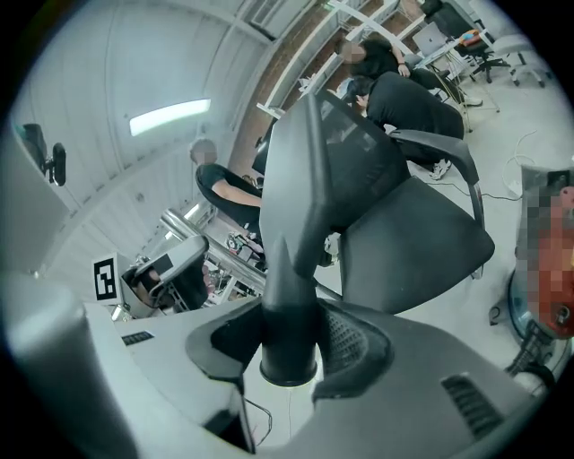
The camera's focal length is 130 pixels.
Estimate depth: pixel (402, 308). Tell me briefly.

Close to 10.8 inches.

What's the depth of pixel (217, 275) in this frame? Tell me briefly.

Roughly 61.6 inches from the viewpoint.

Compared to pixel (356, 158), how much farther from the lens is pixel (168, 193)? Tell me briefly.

That's about 73.0 inches.

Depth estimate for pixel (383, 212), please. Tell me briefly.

Its depth is about 20.5 inches.

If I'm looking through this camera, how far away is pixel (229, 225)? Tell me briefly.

Maybe 210.6 inches.

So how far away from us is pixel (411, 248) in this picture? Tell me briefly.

Pixel (411, 248) sits about 13.3 inches away.

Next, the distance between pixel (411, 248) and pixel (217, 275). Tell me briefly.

Estimated: 73.3 inches.

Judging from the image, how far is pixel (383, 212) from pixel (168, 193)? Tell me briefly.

The distance is about 144.8 inches.

